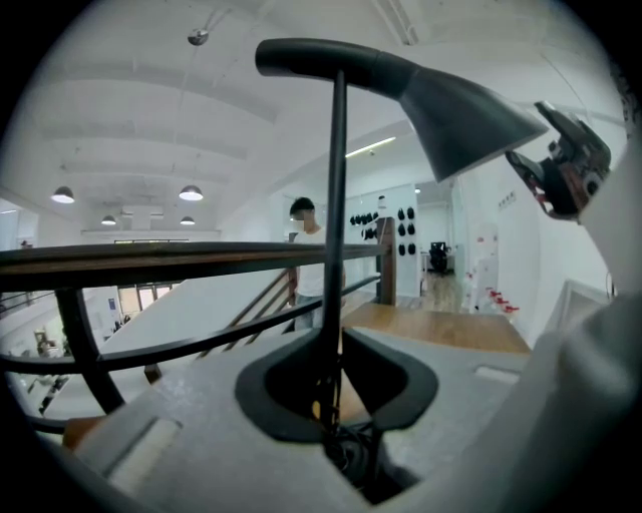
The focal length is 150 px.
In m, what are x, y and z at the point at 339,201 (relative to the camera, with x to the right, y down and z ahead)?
(0.009, -0.036, 0.097)

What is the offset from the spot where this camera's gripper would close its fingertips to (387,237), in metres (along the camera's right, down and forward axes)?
(0.603, -0.227, 1.322)

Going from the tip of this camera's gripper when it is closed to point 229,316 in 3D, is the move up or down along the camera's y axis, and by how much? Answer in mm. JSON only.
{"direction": "down", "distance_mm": 687}

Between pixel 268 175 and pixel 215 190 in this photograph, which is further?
pixel 215 190

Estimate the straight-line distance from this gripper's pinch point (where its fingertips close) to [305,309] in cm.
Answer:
54.7

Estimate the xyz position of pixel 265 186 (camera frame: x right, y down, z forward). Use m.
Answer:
(-1.222, -1.389, 2.785)

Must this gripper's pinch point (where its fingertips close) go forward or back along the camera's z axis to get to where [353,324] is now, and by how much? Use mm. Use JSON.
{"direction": "forward", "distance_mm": 468}

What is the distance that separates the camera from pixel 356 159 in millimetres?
3588

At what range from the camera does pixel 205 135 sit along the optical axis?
2328 mm

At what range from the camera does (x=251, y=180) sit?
3.185 m

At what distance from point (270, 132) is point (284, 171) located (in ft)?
4.426

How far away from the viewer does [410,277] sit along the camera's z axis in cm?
329.6

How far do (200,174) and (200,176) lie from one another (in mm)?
120

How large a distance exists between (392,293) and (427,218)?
13.806 ft

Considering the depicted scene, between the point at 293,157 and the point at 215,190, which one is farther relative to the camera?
the point at 215,190

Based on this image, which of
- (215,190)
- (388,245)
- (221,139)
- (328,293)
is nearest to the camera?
(328,293)

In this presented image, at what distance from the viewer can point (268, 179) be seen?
2.696 m

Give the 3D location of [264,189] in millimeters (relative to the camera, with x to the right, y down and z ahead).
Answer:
(-1257, -1344, 2828)

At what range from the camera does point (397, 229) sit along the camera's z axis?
11.056ft

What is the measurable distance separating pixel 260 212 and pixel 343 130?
3.792 meters

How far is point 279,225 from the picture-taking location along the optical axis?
11.123ft

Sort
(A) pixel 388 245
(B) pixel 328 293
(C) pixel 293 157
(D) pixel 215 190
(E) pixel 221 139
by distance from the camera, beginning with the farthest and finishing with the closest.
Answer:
(D) pixel 215 190
(E) pixel 221 139
(C) pixel 293 157
(A) pixel 388 245
(B) pixel 328 293

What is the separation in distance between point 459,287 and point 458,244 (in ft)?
3.502

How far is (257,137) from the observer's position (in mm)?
2904

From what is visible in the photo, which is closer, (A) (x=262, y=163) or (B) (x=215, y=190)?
(A) (x=262, y=163)

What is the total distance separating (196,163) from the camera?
9.962 ft

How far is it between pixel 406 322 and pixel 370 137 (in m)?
1.884
